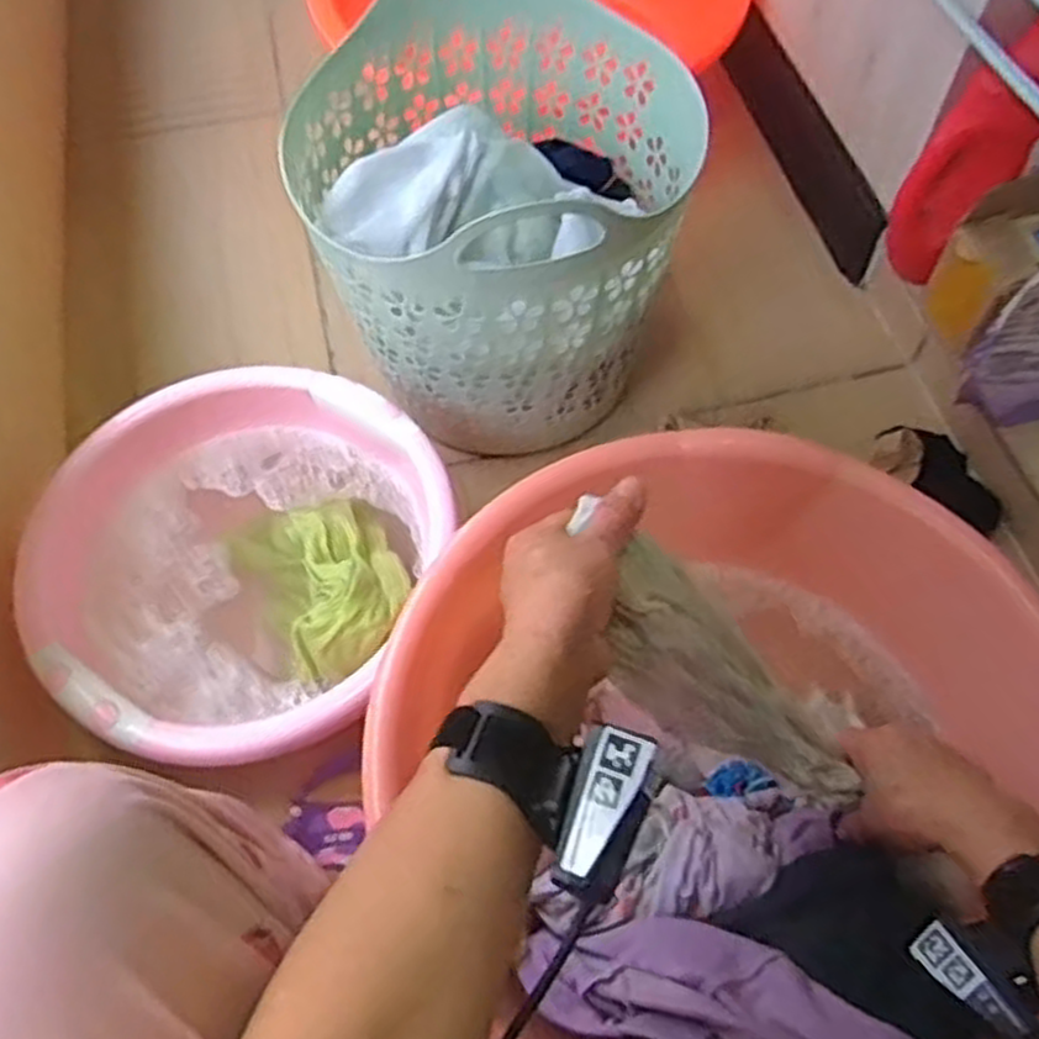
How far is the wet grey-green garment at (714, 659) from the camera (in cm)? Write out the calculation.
Edge pixels: (617, 590), (858, 798)
Real size ≈ 19.4 cm
Size in pixels = √((858 − 617)² + (798 − 590)²) = 318 px
Focal length ≈ 920 px
Distance = focal length × real size ÷ size in pixels = 920 × 19.4 ÷ 318 = 56.1 cm
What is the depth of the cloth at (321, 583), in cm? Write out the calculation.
Edge pixels: (254, 520), (343, 680)
Real size ≈ 15.1 cm
Size in pixels = √((343 − 254)² + (680 − 520)²) = 183 px
Distance = focal length × real size ÷ size in pixels = 920 × 15.1 ÷ 183 = 75.9 cm
